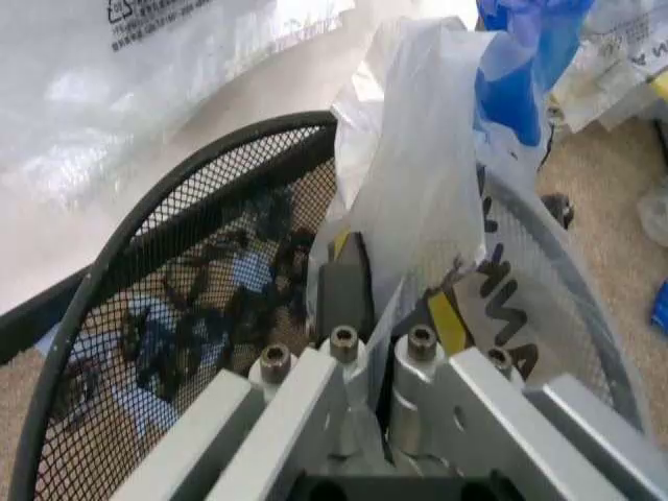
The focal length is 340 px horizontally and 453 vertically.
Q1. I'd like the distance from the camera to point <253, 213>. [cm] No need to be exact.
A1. The depth is 50 centimetres.

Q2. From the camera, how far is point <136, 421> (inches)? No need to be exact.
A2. 15 inches or so.

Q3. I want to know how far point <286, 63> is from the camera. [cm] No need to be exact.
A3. Looks like 42 centimetres.

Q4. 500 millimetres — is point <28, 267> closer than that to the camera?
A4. Yes.

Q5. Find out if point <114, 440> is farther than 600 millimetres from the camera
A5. No.

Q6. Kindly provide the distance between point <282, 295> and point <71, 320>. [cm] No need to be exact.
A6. I'd say 32 centimetres.

